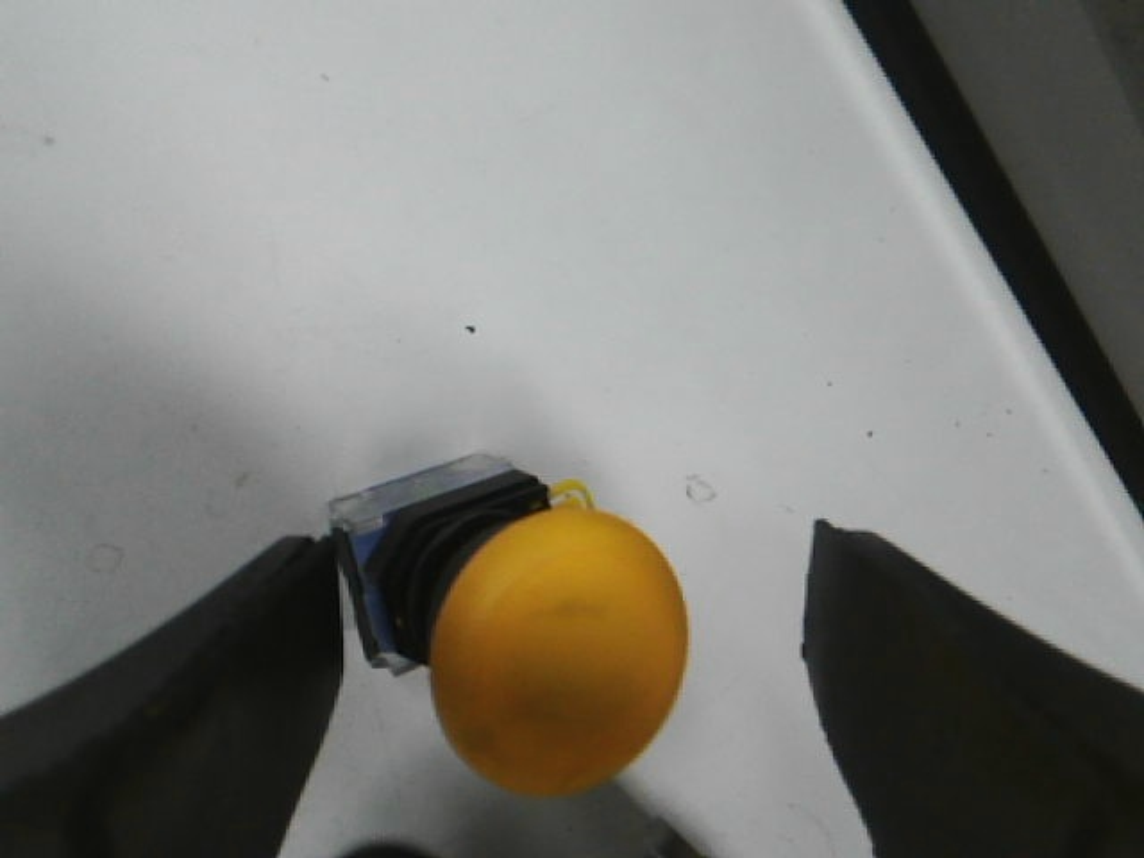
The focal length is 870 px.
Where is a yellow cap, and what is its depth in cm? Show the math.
Position in the image: (558, 653)
Edges: (483, 773), (635, 529)
Size in the image = √((635 − 483)² + (773 − 529)²) = 287 px
Actual size ≈ 3.8 cm
Distance from the camera = focal length × actual size / size in the image = 870 × 3.8 / 287 = 11.5 cm
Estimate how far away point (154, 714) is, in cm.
7.3
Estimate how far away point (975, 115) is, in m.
0.243
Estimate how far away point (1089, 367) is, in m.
0.276
